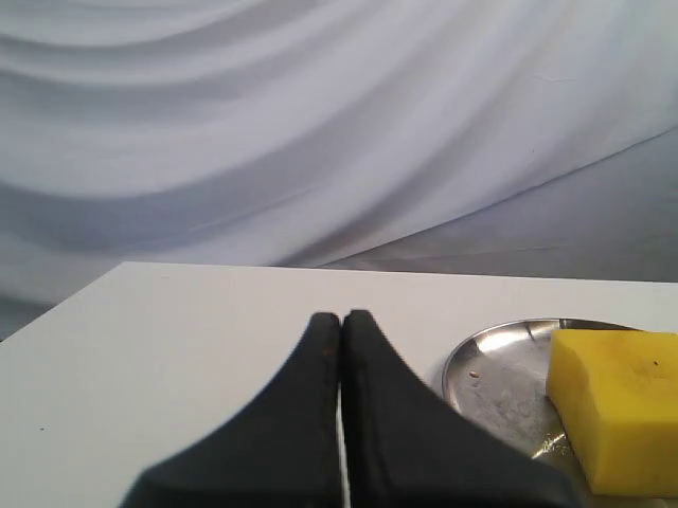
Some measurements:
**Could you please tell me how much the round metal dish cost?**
I'm sorry, but the photo can't show what the dish cost.

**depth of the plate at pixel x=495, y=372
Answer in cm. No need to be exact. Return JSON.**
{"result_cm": 49}

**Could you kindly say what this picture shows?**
It shows a dark gripper over a white table, with a yellow, sponge-like block on a round metal dish to the right and pale draped fabric behind.

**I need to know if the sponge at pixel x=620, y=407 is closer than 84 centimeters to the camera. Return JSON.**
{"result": true}

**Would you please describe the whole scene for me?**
A white table stands in front of a draped, pale fabric backdrop. On the right, a yellow block that looks like a sponge rests on a round, silver-coloured metal dish. The dark fingers of a gripper reach in from the bottom of the view.

